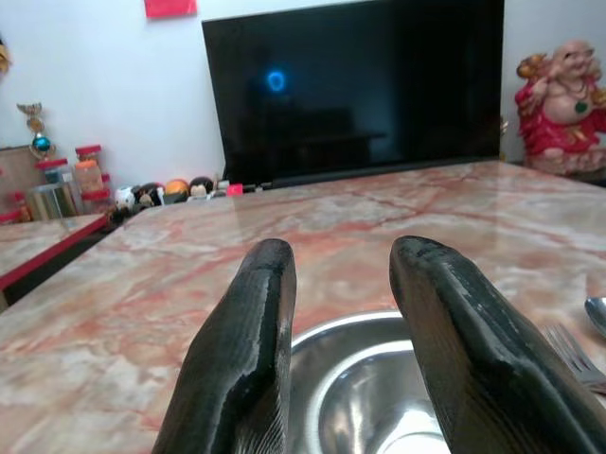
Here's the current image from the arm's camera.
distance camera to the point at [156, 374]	285 mm
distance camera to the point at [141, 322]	364 mm
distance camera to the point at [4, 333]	382 mm
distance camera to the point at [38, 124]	1372 mm
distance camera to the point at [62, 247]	698 mm
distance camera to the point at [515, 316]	62 mm
